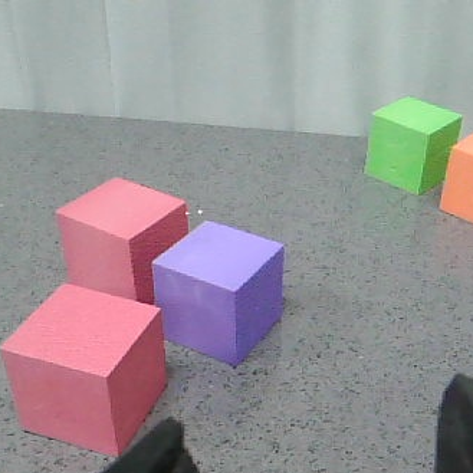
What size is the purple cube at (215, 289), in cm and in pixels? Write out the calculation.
Actual size ≈ 8.3 cm
Edges: (196, 350), (236, 229)
Apparent size = √((236 - 196)² + (350 - 229)²) = 127 px
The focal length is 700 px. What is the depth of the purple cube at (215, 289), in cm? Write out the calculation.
Depth = focal length · actual size / apparent size = 700 · 8.3 / 127 = 45.7 cm
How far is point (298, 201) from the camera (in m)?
0.62
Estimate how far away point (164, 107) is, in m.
0.73
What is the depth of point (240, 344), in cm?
44.1
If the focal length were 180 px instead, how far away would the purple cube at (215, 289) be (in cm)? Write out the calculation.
Depth = focal length · actual size / apparent size = 180 · 8.3 / 127 = 11.8 cm
